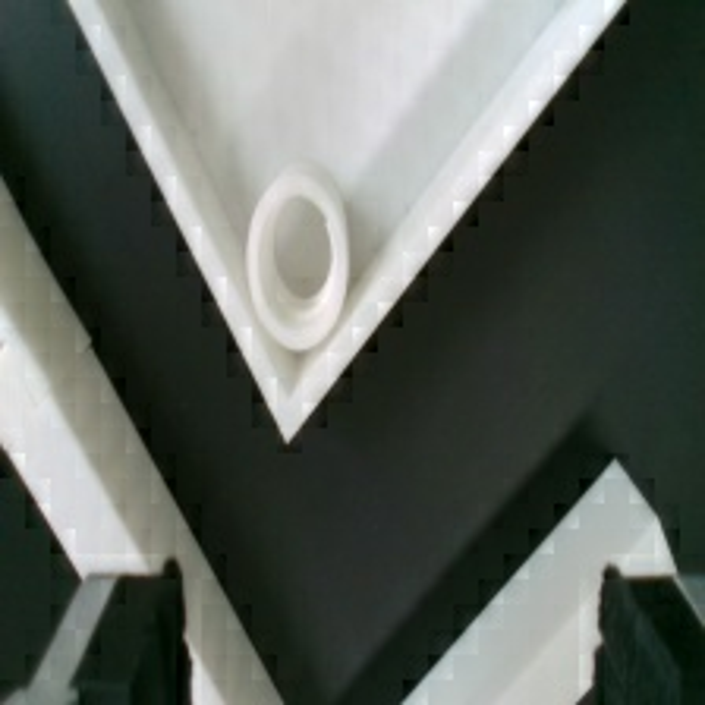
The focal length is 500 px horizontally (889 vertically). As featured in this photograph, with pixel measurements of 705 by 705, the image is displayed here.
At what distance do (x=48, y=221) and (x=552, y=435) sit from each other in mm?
200

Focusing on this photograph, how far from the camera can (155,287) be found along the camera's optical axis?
189 mm

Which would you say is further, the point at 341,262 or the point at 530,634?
the point at 530,634

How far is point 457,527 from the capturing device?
0.210 metres

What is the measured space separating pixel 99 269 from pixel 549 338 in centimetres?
17.4

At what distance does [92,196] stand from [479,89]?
14.3 cm

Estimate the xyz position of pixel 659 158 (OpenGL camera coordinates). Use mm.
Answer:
(114, 40, -189)

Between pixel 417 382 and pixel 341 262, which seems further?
pixel 417 382

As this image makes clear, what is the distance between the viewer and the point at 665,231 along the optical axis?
194 millimetres

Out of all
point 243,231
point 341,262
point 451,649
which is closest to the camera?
point 341,262

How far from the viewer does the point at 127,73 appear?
153mm

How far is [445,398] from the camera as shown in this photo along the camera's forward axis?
0.200 m

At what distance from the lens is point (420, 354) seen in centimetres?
19.7

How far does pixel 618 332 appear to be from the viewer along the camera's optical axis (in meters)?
0.199

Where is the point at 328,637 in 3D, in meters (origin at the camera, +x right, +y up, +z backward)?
(-0.012, -0.071, -0.216)

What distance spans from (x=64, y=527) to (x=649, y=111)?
0.743 ft

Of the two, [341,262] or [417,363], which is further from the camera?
[417,363]

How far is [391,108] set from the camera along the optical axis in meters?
0.181

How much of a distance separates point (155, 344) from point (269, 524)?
6.0 centimetres

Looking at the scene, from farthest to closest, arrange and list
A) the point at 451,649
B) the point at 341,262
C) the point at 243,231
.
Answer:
the point at 451,649 → the point at 243,231 → the point at 341,262

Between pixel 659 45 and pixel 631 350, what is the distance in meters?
0.066

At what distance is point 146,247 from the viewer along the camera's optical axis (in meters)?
0.186

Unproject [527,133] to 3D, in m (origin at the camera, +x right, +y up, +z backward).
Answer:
(0.063, 0.045, -0.185)
